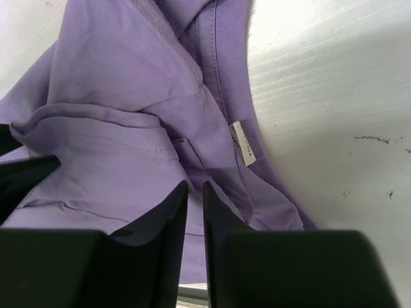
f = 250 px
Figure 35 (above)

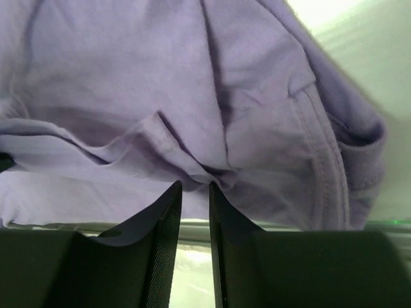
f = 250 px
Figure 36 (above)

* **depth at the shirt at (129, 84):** 5.3 in
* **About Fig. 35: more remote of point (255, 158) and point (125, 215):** Point (125, 215)
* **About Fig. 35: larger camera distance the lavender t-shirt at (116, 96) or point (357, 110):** The lavender t-shirt at (116, 96)
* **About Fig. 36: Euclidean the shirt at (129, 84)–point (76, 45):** 1.4 in
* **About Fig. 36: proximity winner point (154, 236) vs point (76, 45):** Point (154, 236)
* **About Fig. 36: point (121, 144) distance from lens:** 6.1 in
